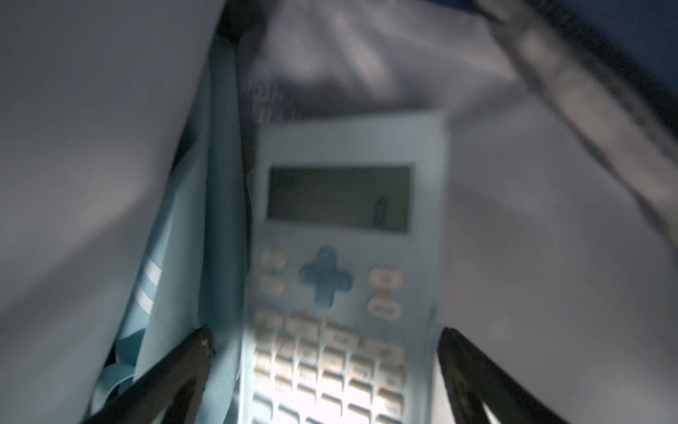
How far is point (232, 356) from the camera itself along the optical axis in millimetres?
111

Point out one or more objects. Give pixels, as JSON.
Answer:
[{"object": "pouch", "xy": [191, 219]}, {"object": "calculator", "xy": [348, 257]}]

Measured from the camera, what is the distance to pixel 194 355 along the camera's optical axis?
0.265 feet

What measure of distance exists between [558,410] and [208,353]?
16.0cm

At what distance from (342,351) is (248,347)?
4.8 cm

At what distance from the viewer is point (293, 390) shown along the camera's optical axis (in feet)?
0.349

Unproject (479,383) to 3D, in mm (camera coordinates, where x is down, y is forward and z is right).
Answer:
(51, 73, 47)

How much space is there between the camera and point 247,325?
118 millimetres

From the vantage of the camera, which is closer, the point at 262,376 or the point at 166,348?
the point at 166,348

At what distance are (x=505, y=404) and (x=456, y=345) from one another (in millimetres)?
22

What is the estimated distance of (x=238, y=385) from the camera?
4.61 inches

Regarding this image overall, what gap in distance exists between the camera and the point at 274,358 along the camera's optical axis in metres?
0.111

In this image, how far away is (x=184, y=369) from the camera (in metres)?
0.075

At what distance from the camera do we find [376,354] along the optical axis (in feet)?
0.310

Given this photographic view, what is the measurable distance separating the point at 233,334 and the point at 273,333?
1.9 centimetres

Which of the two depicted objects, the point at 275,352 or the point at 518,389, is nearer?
the point at 518,389

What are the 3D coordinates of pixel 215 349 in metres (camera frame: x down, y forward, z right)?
(0.061, 0.108, -0.050)

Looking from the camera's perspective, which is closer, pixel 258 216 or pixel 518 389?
pixel 518 389
